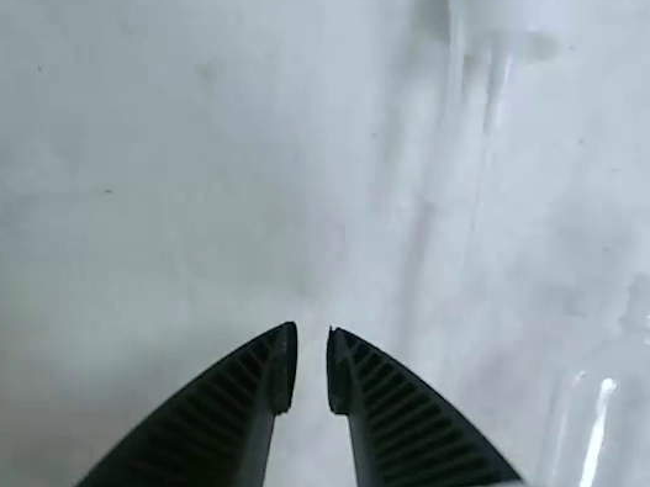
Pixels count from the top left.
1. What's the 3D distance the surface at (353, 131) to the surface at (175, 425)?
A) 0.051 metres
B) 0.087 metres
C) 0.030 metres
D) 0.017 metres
B)
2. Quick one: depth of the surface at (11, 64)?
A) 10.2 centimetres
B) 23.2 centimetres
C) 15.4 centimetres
C)
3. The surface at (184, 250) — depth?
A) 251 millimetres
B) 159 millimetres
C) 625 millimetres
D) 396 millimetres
B)
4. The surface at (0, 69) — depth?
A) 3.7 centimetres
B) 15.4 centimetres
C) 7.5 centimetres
B)
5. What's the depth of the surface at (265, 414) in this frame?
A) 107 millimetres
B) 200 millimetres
A)
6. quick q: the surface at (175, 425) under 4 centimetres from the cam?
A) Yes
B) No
B)
